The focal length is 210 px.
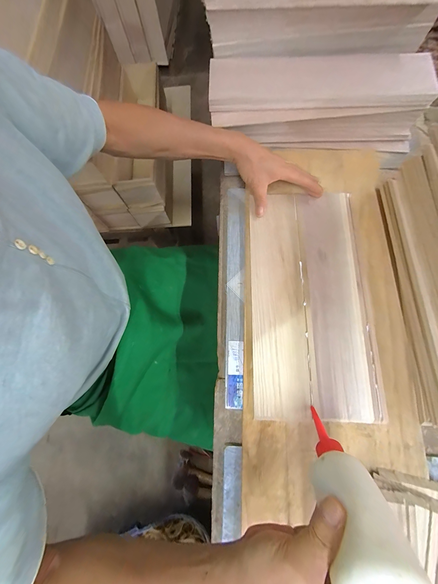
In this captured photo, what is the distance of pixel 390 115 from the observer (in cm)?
37.8

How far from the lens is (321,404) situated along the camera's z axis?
0.31 meters

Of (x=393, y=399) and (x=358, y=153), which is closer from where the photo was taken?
(x=393, y=399)

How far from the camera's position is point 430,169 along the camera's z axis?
0.937 feet

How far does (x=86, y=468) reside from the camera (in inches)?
35.97

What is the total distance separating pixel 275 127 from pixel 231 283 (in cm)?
32.0

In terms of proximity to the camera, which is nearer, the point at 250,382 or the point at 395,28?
the point at 250,382

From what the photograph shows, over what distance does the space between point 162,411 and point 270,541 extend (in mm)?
267

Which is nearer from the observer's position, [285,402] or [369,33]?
[285,402]

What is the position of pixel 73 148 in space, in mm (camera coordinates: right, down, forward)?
(-195, -192, 280)

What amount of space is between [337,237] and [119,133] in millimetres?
390

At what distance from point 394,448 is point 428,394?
0.09 meters

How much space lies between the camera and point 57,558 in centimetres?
21.2

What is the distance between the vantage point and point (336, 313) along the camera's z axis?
335mm

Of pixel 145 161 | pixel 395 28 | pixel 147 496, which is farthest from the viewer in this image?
pixel 147 496

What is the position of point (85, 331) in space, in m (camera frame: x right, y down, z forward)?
(-0.153, 0.045, 0.241)

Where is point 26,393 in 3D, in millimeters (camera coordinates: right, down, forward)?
(-165, 87, 180)

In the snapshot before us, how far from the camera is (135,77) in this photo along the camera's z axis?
602 mm

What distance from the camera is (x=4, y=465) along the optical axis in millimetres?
167

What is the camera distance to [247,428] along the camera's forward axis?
310mm

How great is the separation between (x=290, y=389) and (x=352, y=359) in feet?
0.35

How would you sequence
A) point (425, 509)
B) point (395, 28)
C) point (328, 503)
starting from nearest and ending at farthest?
1. point (328, 503)
2. point (425, 509)
3. point (395, 28)

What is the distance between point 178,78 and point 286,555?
2.14m
